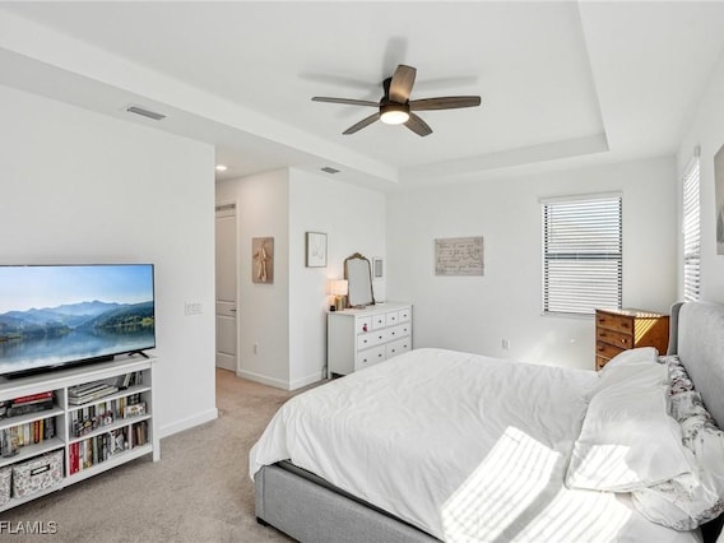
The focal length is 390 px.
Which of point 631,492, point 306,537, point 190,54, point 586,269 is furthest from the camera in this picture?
point 586,269

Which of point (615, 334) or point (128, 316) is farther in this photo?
point (615, 334)

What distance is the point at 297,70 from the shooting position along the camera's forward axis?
2641 mm

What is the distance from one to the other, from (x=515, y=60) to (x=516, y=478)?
2.39m

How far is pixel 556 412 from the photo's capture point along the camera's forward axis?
204cm

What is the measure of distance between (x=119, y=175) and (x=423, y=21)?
247cm

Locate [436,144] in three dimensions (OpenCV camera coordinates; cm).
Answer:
(81, -136, 417)

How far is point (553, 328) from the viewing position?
4530 millimetres

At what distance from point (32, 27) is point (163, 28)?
686 mm

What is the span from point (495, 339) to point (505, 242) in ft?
4.10

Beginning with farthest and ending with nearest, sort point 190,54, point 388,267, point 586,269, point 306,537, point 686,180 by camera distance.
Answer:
point 388,267, point 586,269, point 686,180, point 190,54, point 306,537

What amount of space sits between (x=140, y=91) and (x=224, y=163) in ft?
5.89

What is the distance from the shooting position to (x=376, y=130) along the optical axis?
381 cm

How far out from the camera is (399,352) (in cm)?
545

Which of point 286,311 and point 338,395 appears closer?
point 338,395

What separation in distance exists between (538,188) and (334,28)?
3391 mm

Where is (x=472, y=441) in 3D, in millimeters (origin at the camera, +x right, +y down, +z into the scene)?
(494, 757, 1714)

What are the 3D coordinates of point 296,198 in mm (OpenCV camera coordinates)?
(-757, -857, 4594)

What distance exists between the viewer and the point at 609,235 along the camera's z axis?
4.27m

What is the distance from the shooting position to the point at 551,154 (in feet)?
13.3

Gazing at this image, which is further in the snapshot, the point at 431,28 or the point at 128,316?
the point at 128,316

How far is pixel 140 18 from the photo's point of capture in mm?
2125

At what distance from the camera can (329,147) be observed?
4135mm
